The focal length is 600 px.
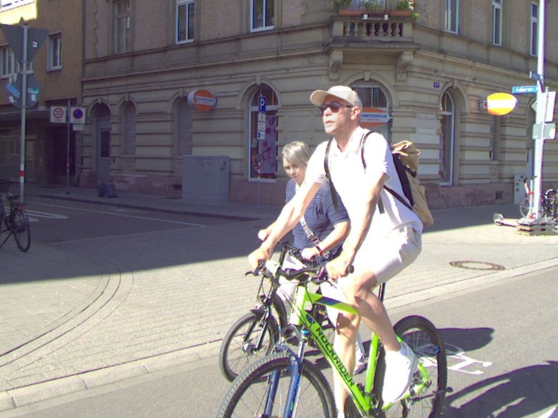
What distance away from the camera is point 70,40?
24.5m

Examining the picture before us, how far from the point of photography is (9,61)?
2881 cm

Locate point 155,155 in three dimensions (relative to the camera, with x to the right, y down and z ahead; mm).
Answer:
(-4579, -1903, 21640)

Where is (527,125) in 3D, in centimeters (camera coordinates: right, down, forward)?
(896, -297, 2249)

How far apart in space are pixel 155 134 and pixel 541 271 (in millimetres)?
15541

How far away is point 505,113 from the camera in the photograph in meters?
21.7

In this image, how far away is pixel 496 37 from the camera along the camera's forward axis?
2111 centimetres

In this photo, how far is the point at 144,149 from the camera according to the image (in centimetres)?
2203

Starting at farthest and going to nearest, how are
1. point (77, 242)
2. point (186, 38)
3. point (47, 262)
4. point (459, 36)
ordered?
point (186, 38) > point (459, 36) > point (77, 242) > point (47, 262)

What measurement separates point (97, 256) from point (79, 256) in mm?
290

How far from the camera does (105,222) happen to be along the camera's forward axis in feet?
45.1

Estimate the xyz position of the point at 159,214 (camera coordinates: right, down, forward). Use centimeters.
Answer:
(-332, 14, 1625)

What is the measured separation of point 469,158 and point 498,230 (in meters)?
6.57

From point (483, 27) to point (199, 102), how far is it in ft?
31.6

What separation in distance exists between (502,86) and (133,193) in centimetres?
1349

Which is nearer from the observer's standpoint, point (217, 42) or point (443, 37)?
point (443, 37)

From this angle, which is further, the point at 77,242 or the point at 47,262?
the point at 77,242

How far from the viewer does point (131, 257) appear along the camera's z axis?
30.1 ft

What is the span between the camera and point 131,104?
22857mm

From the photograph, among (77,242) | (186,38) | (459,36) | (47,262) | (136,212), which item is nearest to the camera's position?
(47,262)

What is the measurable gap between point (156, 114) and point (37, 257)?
13436mm

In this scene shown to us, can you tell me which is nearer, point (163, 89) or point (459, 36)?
point (459, 36)

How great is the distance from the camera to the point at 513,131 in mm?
21794
